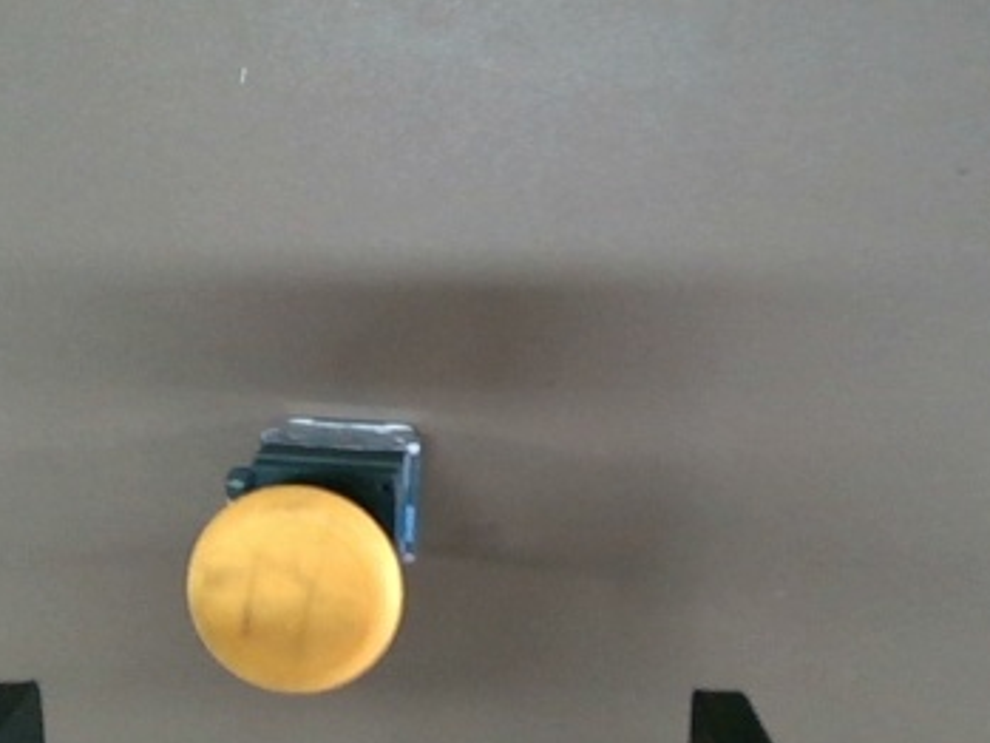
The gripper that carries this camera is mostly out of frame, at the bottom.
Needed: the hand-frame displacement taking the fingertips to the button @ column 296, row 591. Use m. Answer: left: 0.017 meters, then up: 0.006 meters, then forward: 0.036 meters
